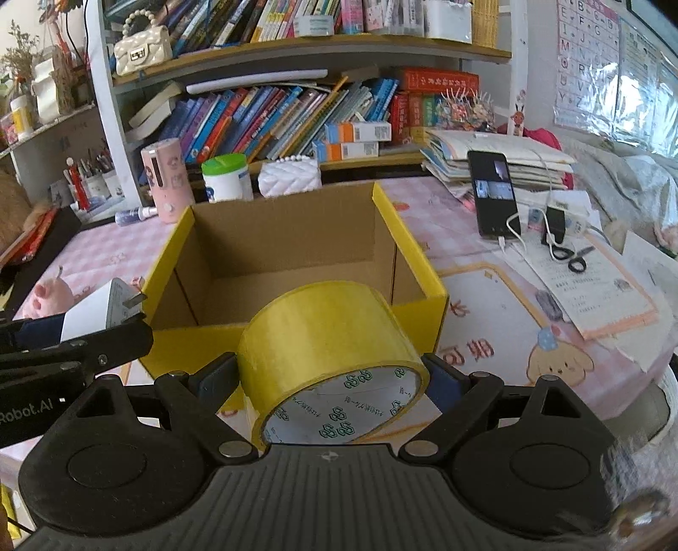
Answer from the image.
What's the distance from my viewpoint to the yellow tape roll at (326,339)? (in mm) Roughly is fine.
approximately 105 millimetres
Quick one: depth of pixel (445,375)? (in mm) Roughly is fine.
approximately 107 millimetres
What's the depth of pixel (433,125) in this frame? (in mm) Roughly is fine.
approximately 761 millimetres
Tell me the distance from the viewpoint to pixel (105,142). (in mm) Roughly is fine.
approximately 749 millimetres
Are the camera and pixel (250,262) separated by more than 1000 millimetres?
no
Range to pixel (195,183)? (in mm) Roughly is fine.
approximately 650 millimetres
